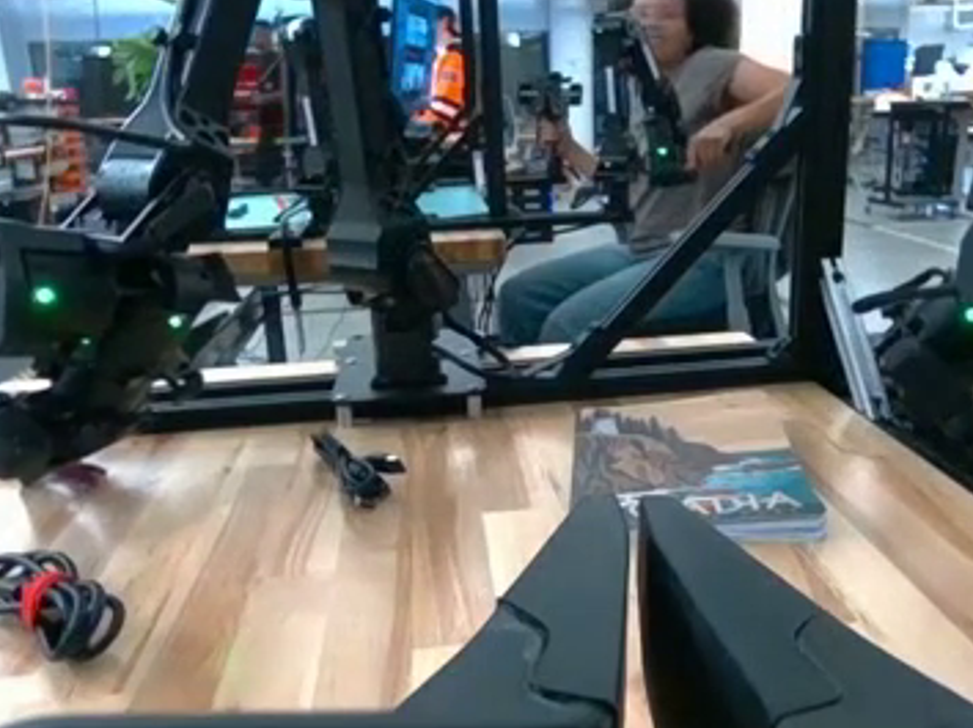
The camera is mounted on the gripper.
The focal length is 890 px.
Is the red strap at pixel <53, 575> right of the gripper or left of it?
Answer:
It's left for the red strap at pixel <53, 575>.
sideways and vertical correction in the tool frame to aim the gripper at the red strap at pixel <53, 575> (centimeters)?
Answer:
You'd move 27.5cm left and 19.0cm down.
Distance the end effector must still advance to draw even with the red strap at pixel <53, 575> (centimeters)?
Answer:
29.3cm forward.
